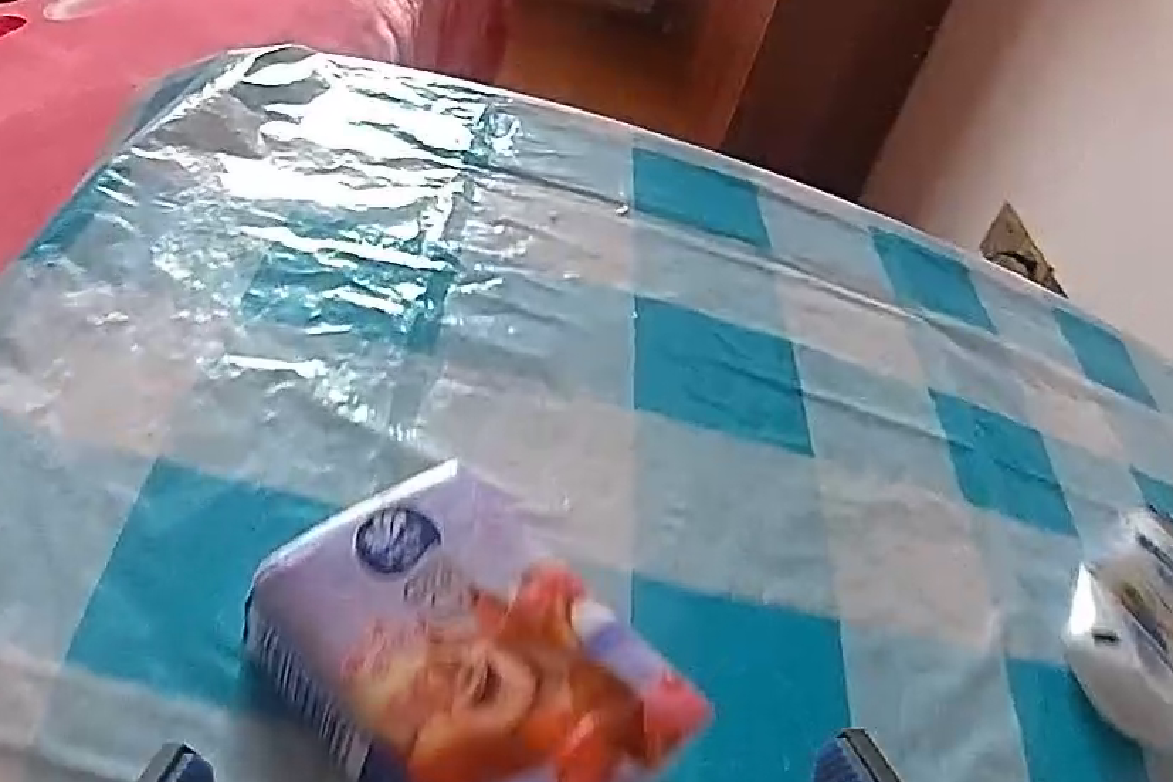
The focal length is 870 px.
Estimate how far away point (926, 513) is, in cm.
24.2
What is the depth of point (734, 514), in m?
0.221
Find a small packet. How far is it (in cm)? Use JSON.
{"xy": [457, 664], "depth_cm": 14.5}
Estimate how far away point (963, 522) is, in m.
0.244
